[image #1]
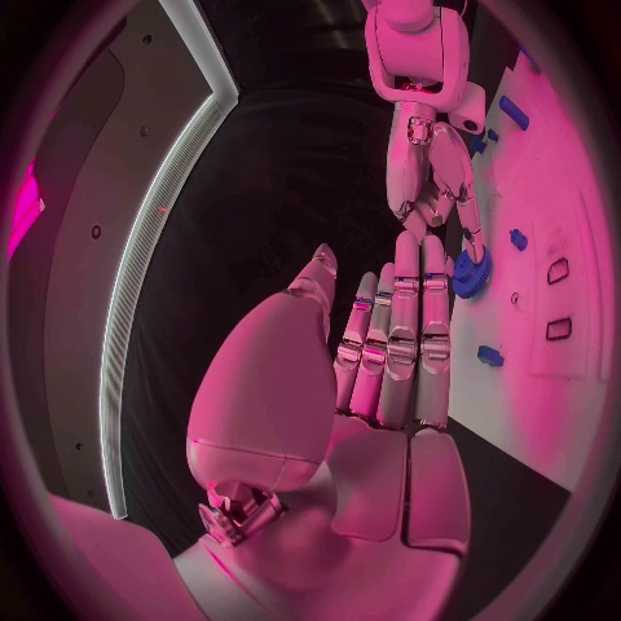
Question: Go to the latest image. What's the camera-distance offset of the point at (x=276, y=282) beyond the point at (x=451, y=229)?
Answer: The depth offset of the point at (x=276, y=282) relative to the point at (x=451, y=229) is 16.1 in.

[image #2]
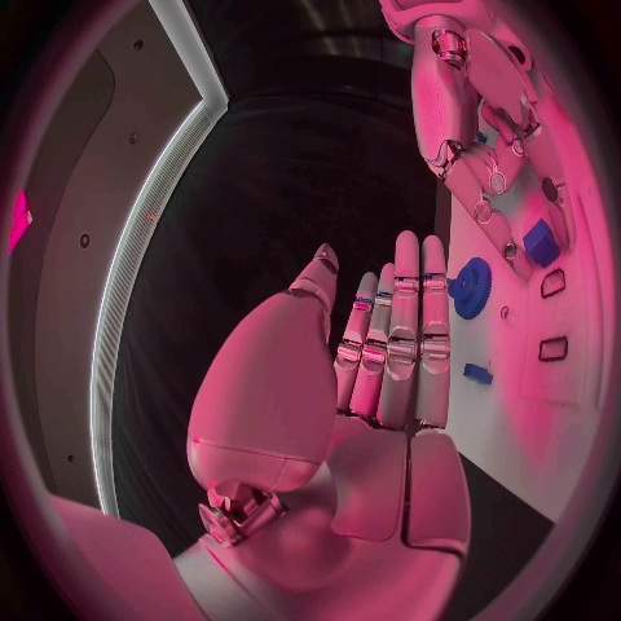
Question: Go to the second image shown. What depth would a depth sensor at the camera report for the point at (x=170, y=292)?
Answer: The point at (x=170, y=292) appears at a camera distance of 28.0 in.

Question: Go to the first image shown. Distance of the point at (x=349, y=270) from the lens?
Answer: From where the picture was taken, the point at (x=349, y=270) is about 25.1 in away.

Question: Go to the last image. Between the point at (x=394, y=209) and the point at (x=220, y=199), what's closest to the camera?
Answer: Comparing how far the point at (x=394, y=209) and the point at (x=220, y=199) are from the camera, the nearer is the point at (x=394, y=209).

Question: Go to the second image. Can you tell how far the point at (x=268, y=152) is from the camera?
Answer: The point at (x=268, y=152) sits 30.1 in from the camera.

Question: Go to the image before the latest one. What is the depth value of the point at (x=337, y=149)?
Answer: Along the camera's viewing axis, the point at (x=337, y=149) is 27.8 in out.

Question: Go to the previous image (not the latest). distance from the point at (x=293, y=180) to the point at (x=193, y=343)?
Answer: The 3D distance between the point at (x=293, y=180) and the point at (x=193, y=343) comes to 30.2 in.

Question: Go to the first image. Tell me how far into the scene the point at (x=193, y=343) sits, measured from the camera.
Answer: The point at (x=193, y=343) appears at a camera distance of 27.6 in.

